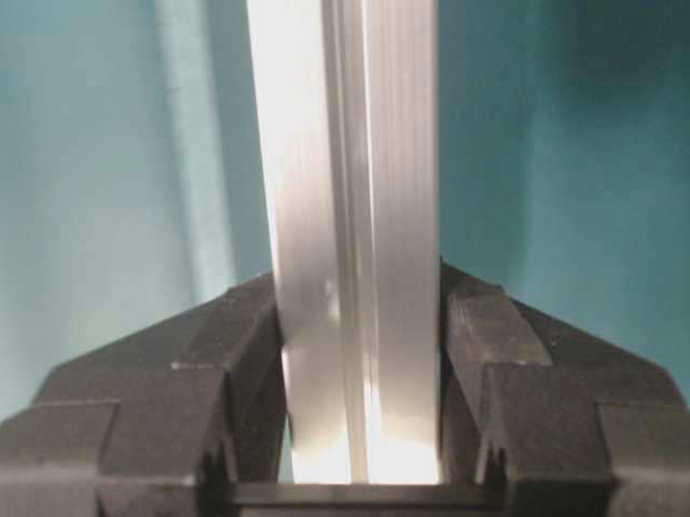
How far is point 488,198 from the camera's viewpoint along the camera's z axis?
0.761 feet

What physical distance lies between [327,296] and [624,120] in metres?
0.144

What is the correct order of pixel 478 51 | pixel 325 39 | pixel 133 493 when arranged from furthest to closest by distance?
pixel 478 51 → pixel 325 39 → pixel 133 493

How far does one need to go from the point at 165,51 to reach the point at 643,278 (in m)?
0.176

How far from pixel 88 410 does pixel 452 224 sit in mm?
171

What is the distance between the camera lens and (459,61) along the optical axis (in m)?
0.217

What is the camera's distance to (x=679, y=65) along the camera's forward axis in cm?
21.6

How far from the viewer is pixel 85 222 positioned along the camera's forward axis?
0.244 m

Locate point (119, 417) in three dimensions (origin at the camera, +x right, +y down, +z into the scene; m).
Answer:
(-0.025, 0.017, 0.079)

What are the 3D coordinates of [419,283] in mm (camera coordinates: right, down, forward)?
(14, 3, 124)

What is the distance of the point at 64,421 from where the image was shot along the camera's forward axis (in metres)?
0.078

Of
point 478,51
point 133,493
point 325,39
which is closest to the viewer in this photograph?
point 133,493

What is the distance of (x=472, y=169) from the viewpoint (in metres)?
0.229

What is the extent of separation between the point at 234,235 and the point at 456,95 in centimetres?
8.8

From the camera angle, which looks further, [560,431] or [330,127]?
[330,127]

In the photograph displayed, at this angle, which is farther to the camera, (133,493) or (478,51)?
(478,51)

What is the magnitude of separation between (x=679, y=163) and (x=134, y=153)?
17.9 centimetres

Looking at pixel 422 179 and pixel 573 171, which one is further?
pixel 573 171

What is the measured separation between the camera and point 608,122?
223 millimetres

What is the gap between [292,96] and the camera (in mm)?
115

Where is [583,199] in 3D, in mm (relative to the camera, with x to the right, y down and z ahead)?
(80, -23, 231)

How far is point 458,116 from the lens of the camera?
22.2cm

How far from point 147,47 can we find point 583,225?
0.502ft
